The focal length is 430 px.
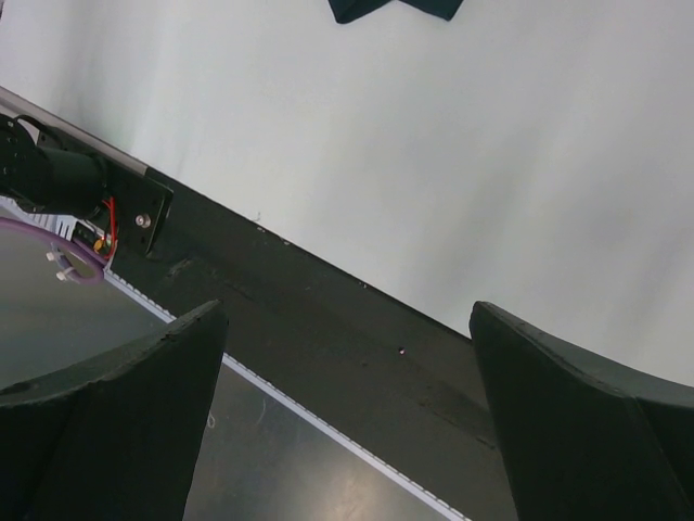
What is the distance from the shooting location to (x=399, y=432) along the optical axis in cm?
32.7

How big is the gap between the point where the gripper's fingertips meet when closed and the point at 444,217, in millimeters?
182

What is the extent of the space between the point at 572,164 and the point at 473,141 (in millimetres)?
67

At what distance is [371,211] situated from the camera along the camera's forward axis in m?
0.331

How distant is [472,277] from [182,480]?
0.237m

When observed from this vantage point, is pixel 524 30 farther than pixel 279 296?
No

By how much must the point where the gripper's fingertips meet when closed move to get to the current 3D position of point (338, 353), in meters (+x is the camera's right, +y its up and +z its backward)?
(-0.009, -0.055, -0.194)

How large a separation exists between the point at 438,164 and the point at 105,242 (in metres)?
0.346

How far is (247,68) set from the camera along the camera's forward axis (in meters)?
0.369

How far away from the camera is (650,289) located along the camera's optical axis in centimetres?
26.3

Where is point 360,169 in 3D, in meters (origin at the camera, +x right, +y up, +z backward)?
(0.007, 0.074, -0.333)

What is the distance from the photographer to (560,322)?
0.930 ft

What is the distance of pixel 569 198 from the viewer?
278 mm

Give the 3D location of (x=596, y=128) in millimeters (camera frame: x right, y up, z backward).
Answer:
(158, 87, -270)

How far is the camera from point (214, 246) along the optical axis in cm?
38.8

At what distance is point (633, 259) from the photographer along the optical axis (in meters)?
0.266

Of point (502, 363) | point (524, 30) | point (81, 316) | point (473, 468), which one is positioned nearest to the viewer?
point (502, 363)

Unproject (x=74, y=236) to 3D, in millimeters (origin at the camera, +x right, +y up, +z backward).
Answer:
(-301, 30, -455)

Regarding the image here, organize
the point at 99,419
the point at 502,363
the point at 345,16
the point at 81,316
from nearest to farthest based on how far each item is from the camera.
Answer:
the point at 99,419 → the point at 502,363 → the point at 345,16 → the point at 81,316

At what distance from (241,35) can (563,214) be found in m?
0.305

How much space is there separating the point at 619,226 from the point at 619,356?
0.275 feet

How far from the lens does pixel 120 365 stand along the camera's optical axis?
9.0cm

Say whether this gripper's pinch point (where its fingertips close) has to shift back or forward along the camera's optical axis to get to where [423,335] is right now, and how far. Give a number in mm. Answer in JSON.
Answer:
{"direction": "forward", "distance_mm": 169}

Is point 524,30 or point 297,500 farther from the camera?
point 297,500

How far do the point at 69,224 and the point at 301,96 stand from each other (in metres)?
0.302

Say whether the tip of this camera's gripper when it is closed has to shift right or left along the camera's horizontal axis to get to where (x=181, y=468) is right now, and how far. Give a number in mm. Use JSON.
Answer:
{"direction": "left", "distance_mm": 44}
